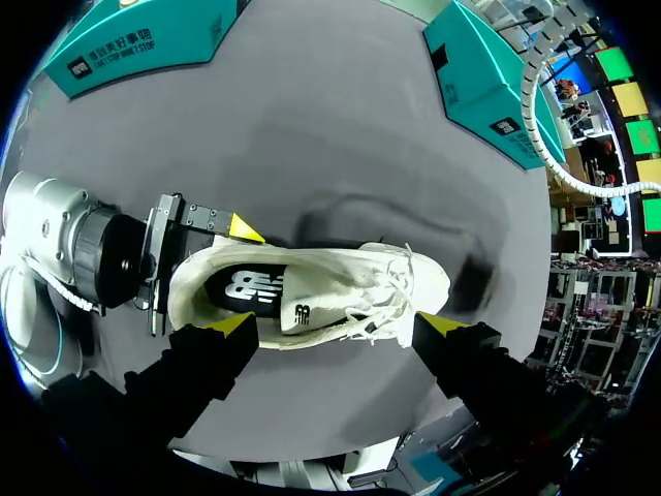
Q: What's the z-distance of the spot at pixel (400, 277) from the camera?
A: 19.4 cm
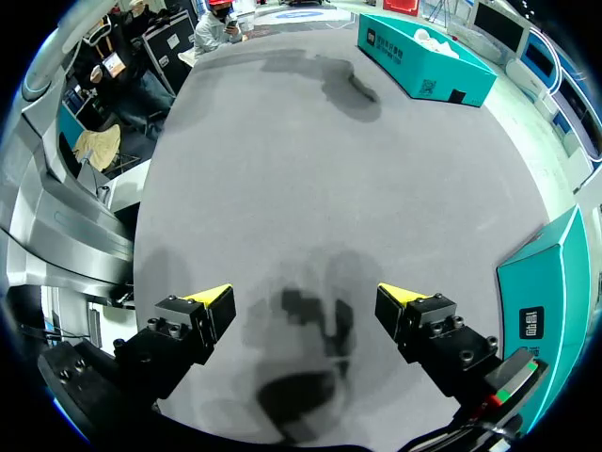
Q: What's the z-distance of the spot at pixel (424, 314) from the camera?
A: 6.1 cm
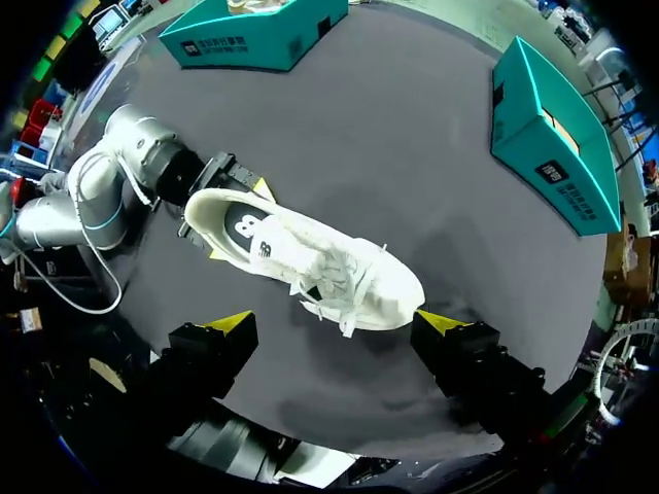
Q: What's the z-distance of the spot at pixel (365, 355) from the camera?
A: 27.8 cm
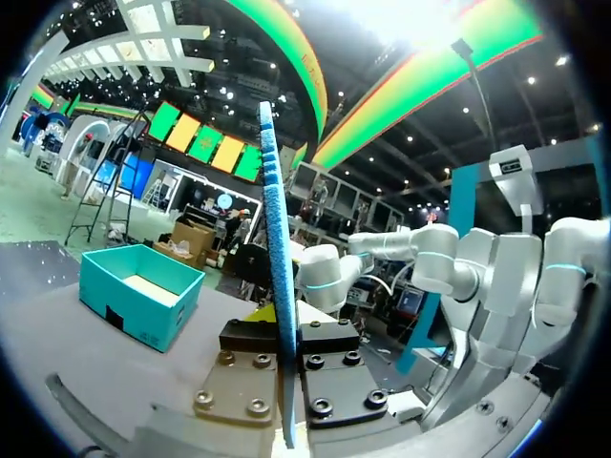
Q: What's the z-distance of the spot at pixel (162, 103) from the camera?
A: 475.8 cm
